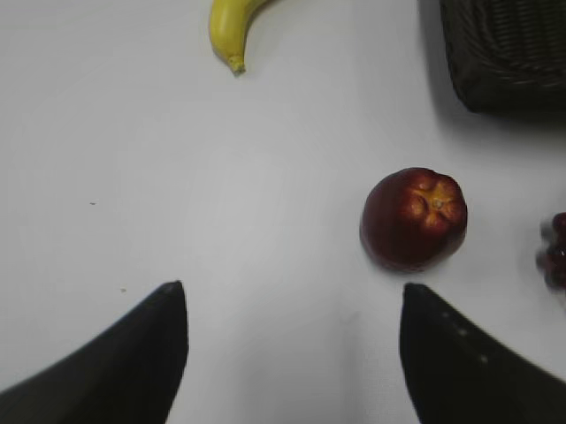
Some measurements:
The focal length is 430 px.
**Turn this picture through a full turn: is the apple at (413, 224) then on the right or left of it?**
Right.

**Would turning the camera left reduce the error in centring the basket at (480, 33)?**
No.

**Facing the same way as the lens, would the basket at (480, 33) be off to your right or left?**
Right.

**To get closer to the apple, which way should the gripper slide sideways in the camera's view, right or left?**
Right.

